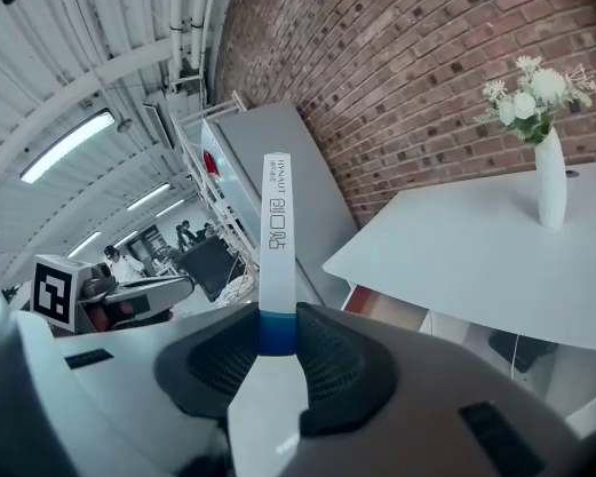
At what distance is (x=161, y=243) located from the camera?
4.006 metres

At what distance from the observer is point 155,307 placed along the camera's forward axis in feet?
0.473

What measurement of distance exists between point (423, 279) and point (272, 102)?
4.605 ft

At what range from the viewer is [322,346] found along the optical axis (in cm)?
7.9

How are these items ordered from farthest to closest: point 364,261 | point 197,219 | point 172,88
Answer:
point 197,219
point 172,88
point 364,261

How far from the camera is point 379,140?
734mm

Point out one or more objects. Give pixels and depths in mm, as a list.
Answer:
- bandage box (276, 231): 110 mm

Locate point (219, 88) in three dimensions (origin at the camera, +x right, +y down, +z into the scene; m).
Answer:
(-0.874, -1.715, 1.428)

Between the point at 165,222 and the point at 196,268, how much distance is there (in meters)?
3.384

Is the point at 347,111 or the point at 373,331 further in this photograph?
the point at 347,111

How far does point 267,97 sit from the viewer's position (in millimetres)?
1069

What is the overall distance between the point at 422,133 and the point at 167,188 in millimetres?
4884

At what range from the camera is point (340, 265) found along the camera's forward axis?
1.865 ft

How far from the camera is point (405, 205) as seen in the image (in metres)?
0.675

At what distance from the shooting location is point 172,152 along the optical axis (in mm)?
2920

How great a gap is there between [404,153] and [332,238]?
602 millimetres

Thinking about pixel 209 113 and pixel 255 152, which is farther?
pixel 209 113

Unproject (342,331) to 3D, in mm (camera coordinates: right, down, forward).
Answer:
(20, 41, 71)
